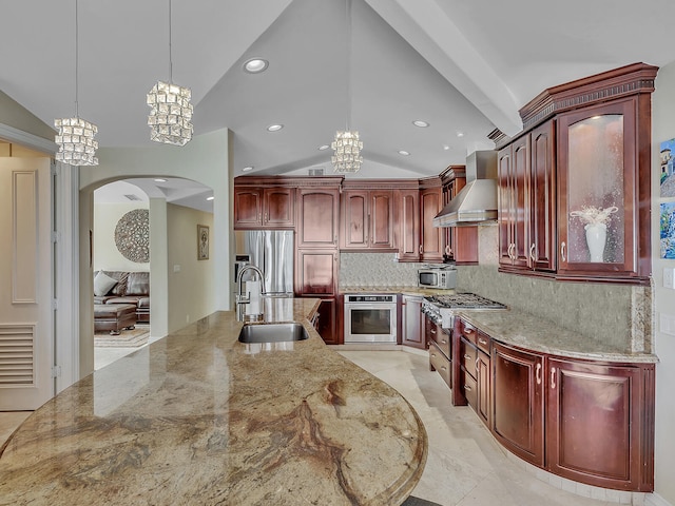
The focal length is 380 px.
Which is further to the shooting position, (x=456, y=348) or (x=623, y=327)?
(x=456, y=348)

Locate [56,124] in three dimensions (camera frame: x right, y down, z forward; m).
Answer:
(-1.42, -0.65, 1.91)

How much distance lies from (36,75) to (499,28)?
3000 mm

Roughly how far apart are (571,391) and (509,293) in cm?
166

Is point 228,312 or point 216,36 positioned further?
point 228,312

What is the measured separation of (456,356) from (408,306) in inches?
73.3

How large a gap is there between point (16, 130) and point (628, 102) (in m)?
4.24

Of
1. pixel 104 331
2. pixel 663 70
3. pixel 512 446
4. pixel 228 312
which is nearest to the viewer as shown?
pixel 663 70

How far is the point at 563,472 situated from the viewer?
7.34 feet

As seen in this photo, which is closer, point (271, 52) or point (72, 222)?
point (271, 52)

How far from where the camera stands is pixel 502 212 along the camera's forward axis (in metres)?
3.30

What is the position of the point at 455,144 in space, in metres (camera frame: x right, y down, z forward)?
(1.35, -1.24, 4.35)

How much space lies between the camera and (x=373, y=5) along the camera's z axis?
90.0 inches

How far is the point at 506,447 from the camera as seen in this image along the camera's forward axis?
2.62 meters

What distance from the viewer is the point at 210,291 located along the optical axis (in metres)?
7.98

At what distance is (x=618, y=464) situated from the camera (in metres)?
2.10

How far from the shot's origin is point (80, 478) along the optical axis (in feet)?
2.58

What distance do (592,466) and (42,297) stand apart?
4371 mm

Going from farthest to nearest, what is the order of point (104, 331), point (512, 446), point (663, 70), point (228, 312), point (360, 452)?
1. point (104, 331)
2. point (228, 312)
3. point (512, 446)
4. point (663, 70)
5. point (360, 452)

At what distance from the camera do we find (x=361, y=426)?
1.03m

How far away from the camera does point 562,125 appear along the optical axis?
7.95 ft

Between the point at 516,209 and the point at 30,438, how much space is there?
3109 mm

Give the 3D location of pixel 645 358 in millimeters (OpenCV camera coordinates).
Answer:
(1691, 581, 2074)
